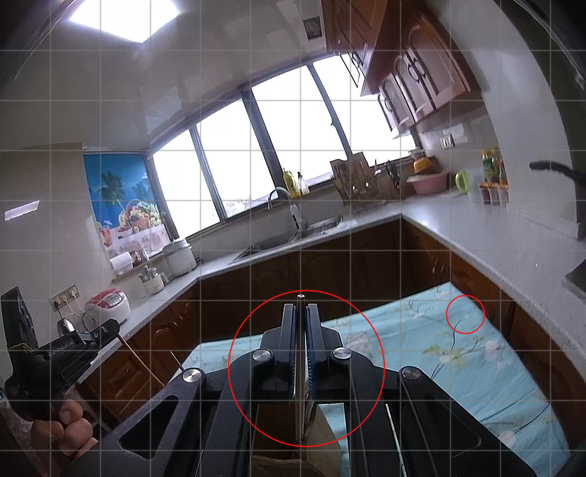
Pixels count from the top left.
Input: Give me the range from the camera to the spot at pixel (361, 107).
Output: 1.51 metres
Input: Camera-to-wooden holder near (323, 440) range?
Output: 0.16 metres
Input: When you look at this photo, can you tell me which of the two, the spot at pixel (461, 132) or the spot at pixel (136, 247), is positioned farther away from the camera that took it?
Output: the spot at pixel (136, 247)
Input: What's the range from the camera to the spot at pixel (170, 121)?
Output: 1.63 metres
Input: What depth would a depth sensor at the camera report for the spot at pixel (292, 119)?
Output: 1.63 metres
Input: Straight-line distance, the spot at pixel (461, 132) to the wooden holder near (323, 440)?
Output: 1.41 metres
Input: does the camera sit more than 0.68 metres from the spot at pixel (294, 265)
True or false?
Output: true
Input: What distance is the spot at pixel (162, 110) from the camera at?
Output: 1.36 metres
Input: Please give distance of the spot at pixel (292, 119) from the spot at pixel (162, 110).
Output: 1.12 metres
